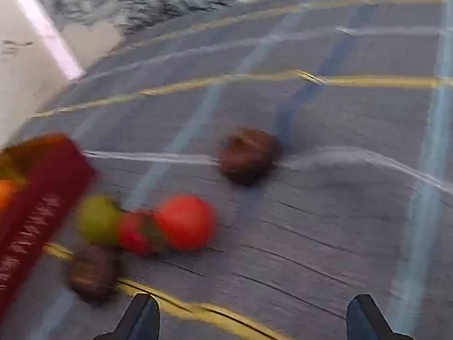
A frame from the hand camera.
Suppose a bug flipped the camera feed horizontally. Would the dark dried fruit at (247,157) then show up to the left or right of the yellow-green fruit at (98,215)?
left

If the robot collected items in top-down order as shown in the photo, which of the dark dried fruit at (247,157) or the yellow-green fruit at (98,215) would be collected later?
the yellow-green fruit

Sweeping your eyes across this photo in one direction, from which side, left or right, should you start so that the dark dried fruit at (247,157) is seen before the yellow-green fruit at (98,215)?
right

